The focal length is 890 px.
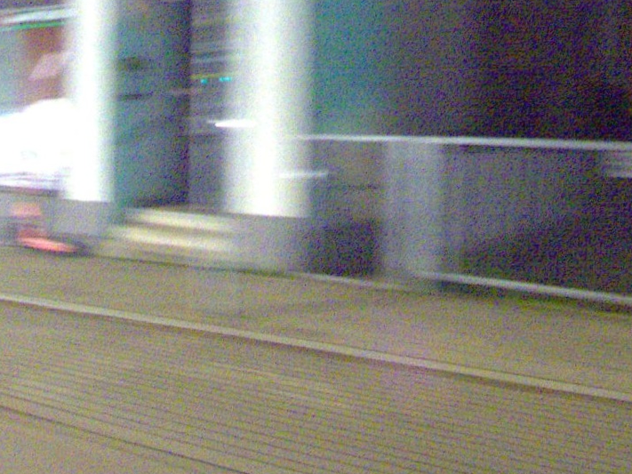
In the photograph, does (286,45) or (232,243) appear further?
(232,243)

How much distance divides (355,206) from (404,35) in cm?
231

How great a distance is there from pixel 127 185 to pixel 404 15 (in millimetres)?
3908

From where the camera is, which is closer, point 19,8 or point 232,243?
point 232,243

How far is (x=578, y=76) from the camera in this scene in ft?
59.8

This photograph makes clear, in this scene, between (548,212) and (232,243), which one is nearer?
(232,243)

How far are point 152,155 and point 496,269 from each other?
4146 mm

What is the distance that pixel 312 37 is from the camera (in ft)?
29.5

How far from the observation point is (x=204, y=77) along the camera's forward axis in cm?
1085

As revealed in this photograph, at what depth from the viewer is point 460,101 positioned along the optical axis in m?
12.7

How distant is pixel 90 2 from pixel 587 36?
11.8 meters

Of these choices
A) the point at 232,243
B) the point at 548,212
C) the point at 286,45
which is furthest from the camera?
the point at 548,212

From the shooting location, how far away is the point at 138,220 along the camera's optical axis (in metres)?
10.5

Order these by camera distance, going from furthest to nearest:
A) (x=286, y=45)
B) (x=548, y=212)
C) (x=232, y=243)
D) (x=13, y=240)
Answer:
(x=548, y=212) → (x=13, y=240) → (x=232, y=243) → (x=286, y=45)

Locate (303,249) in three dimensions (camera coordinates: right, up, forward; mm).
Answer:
(-140, -118, 8973)

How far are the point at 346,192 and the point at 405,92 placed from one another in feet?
6.27

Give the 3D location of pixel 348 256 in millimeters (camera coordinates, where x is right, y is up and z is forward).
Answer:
(293, -177, 8795)

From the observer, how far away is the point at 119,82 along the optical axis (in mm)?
10000

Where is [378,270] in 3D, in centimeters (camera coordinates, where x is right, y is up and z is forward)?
(65, -35, 1020)

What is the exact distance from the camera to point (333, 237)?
9127 millimetres

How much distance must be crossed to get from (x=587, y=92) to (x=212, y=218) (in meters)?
11.3

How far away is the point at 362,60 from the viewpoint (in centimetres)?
1000

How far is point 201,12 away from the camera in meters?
10.8
